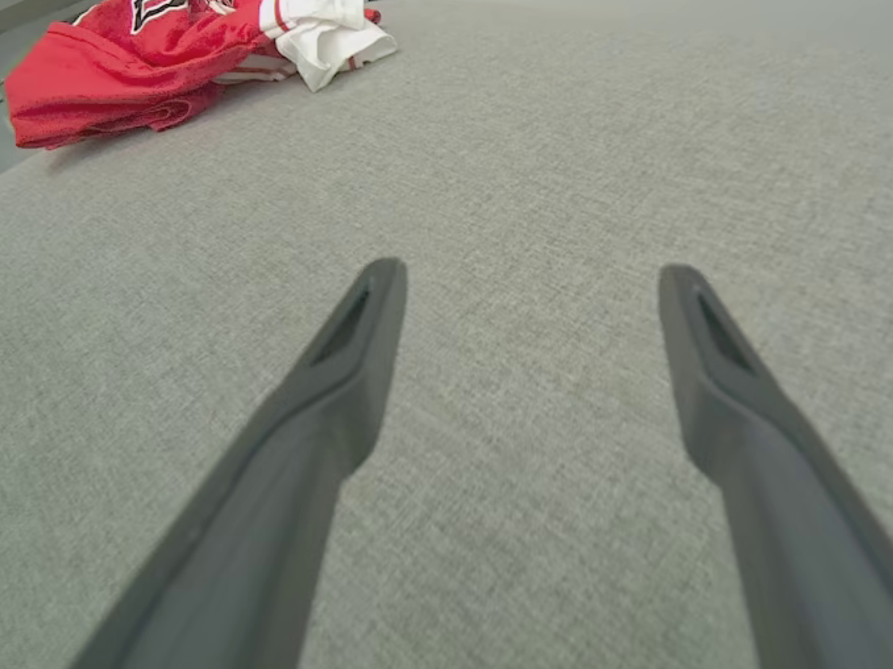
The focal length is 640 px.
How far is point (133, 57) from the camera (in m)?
0.38
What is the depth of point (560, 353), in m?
0.18
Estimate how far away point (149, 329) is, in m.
0.23
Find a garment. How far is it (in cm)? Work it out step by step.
Location: (129, 69)
Endpoints: (7, 95), (362, 6)
Span in the image = √((362 - 7)² + (95 - 6)²) = 366 px
True span ≈ 20.8 cm
Distance from the camera = focal length × true span / span in the image = 640 × 20.8 / 366 = 36.4 cm
